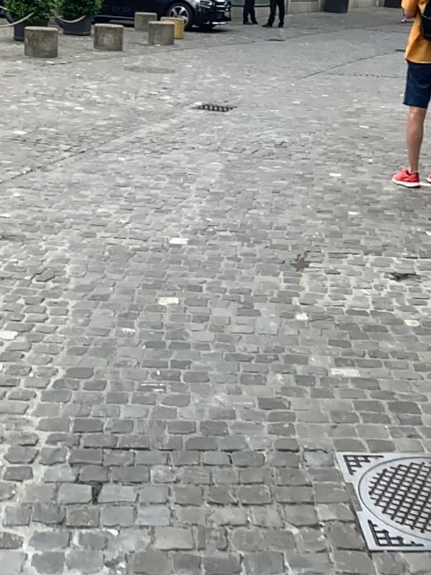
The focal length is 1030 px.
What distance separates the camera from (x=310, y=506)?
2803mm

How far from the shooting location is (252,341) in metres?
3.95

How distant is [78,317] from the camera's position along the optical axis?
4.10 metres

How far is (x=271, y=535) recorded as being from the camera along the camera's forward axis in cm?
266

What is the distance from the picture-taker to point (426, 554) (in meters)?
2.61

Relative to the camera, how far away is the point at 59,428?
3171mm

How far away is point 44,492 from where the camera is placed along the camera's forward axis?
2.81m
